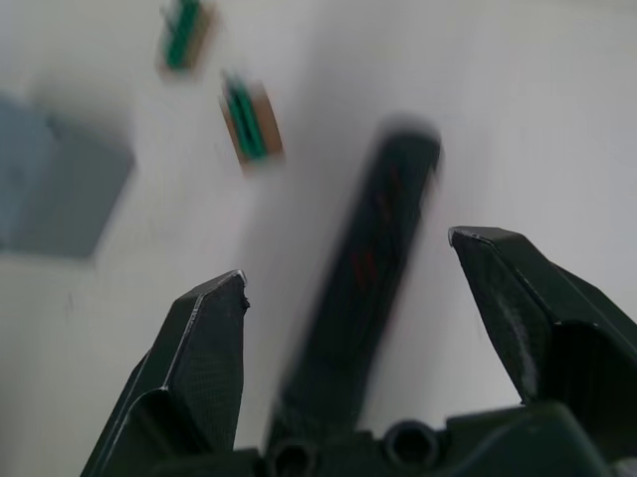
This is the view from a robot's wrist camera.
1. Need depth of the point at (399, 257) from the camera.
~16.2cm
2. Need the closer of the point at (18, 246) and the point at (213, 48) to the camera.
The point at (18, 246)
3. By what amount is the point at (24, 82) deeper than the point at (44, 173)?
~5.1cm
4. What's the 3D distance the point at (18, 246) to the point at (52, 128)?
~6.1cm
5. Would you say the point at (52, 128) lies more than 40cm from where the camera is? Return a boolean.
False
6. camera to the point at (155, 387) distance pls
~6.1cm
